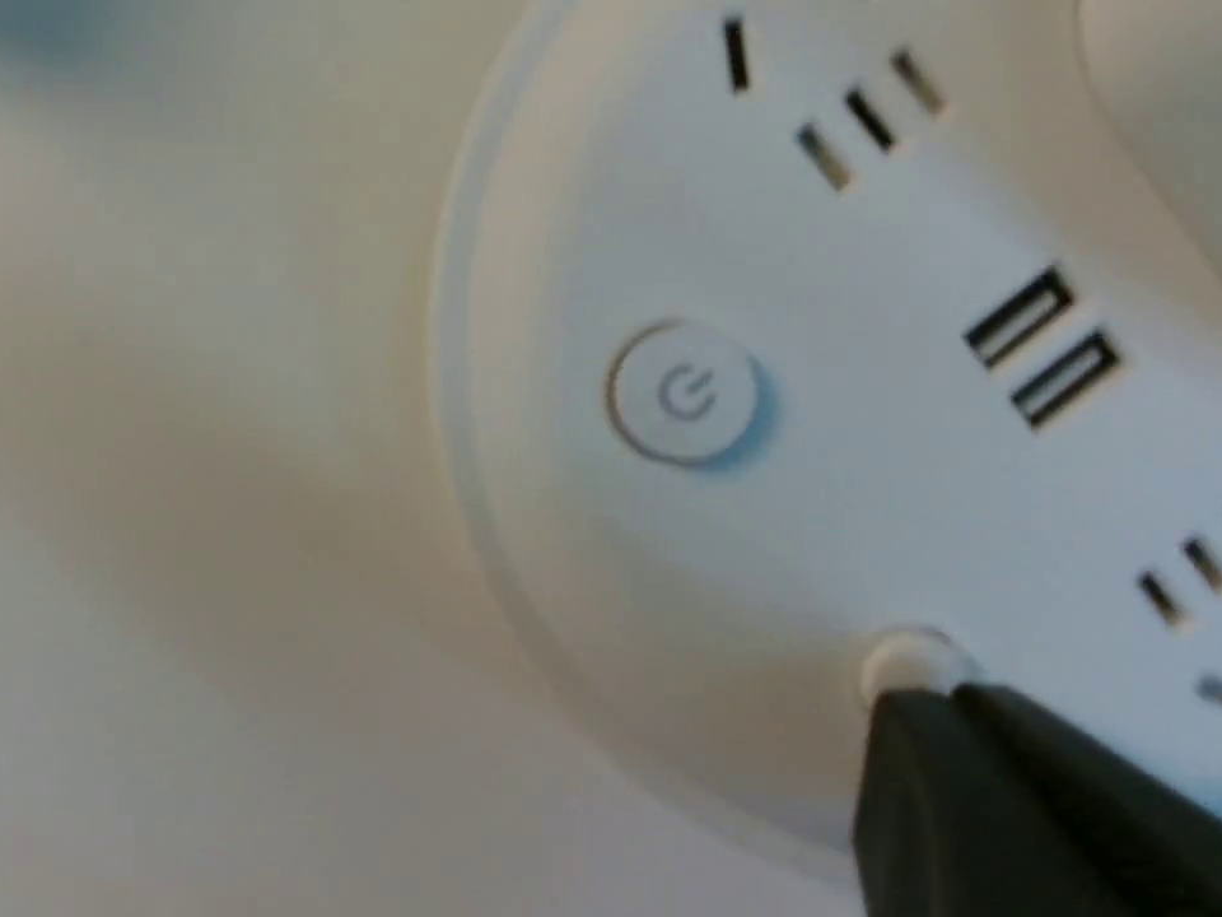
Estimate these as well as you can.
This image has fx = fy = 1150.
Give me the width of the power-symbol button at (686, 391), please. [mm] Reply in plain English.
Side to side, the width of the power-symbol button at (686, 391) is about 18 millimetres.
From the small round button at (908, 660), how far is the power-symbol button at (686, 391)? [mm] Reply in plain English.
The vector from the small round button at (908, 660) to the power-symbol button at (686, 391) has a length of 41 millimetres.
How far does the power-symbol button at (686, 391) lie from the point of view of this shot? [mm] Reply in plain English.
The power-symbol button at (686, 391) sits 134 millimetres from the camera.
